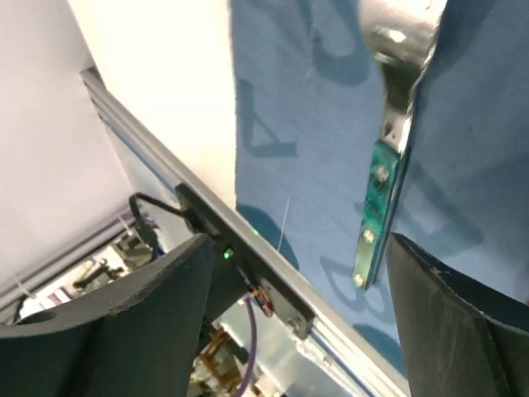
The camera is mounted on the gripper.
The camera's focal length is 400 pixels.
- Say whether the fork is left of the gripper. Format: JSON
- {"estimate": false}
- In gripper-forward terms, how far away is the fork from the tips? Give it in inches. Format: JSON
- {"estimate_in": 0.7}
